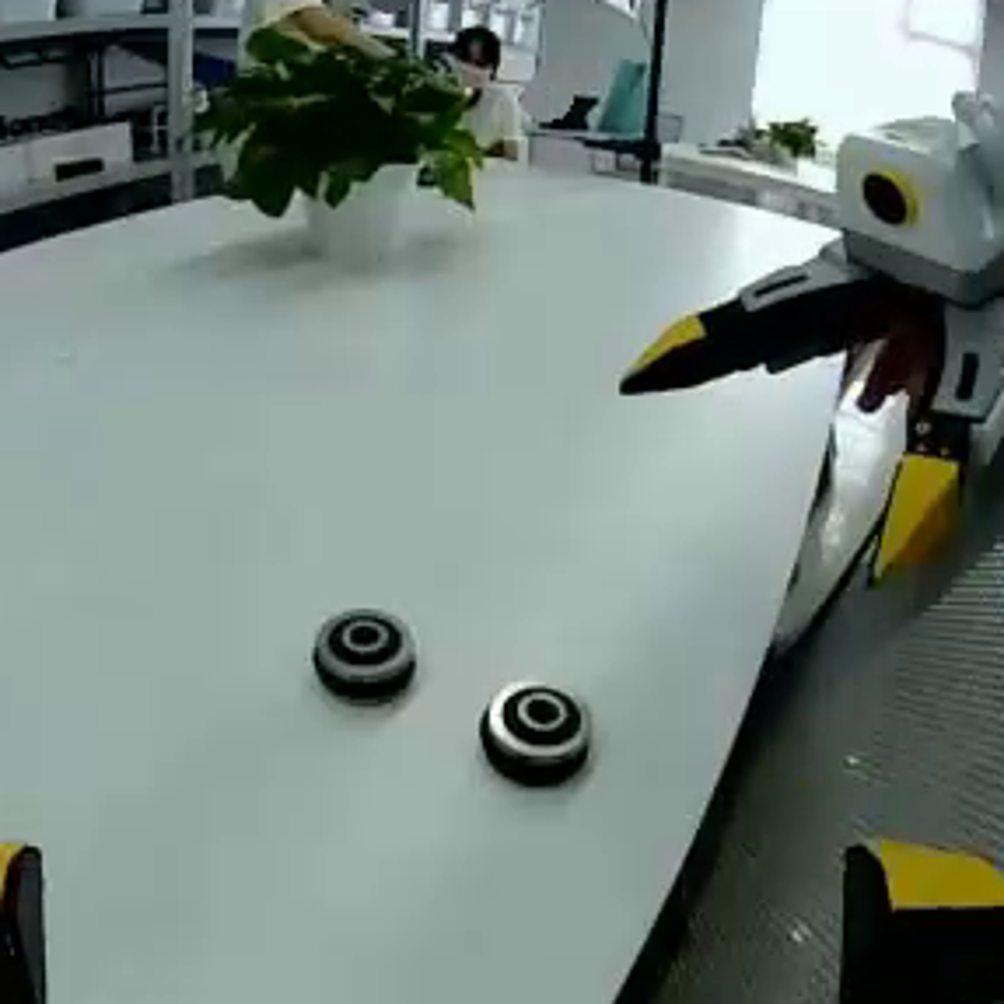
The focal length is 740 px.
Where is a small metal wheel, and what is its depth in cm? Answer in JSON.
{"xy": [533, 725], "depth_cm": 27.7}
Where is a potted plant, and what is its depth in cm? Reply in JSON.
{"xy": [330, 124], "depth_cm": 76.1}
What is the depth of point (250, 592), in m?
0.359
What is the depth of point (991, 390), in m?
0.257
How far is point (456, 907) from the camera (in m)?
0.230
